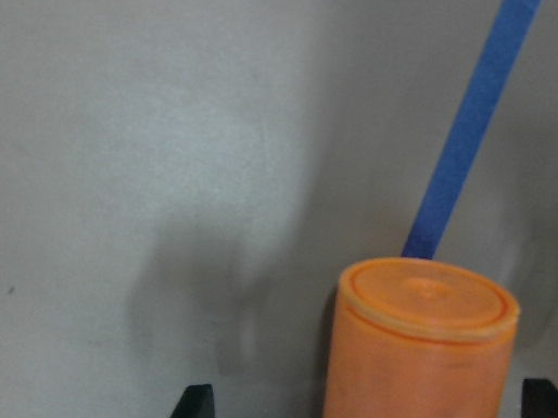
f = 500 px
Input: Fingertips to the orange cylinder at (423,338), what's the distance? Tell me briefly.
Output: The straight-line distance between the gripper tips and the orange cylinder at (423,338) is 0.054 meters.
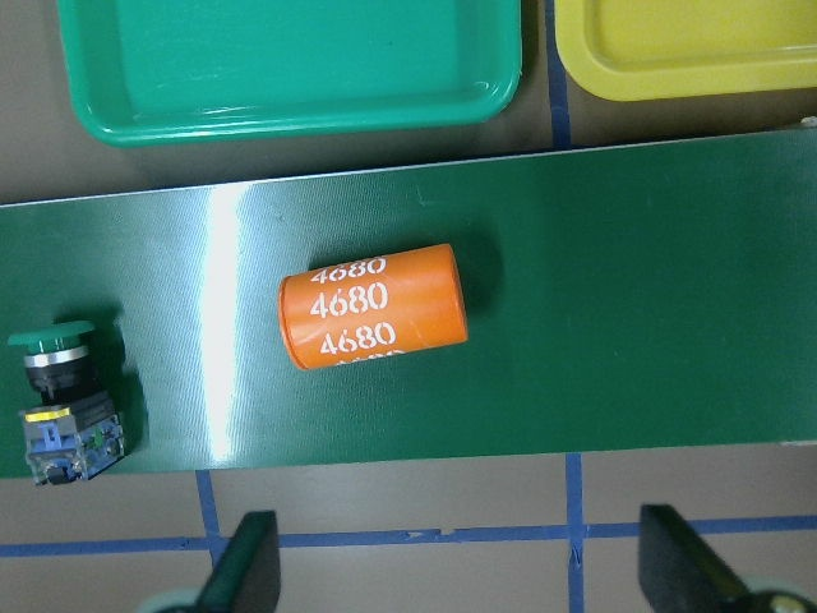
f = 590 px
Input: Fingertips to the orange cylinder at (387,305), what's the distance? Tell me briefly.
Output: The straight-line distance between the gripper tips and the orange cylinder at (387,305) is 0.114 meters.
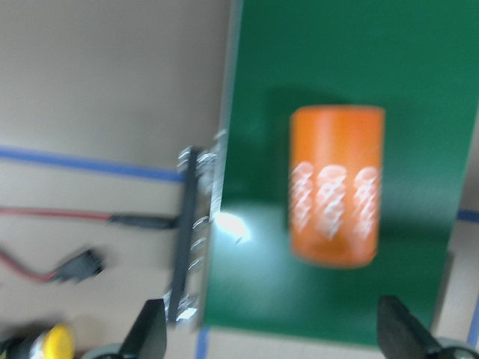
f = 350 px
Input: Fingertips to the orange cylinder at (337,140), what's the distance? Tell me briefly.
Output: The straight-line distance between the gripper tips and the orange cylinder at (337,140) is 0.091 meters.
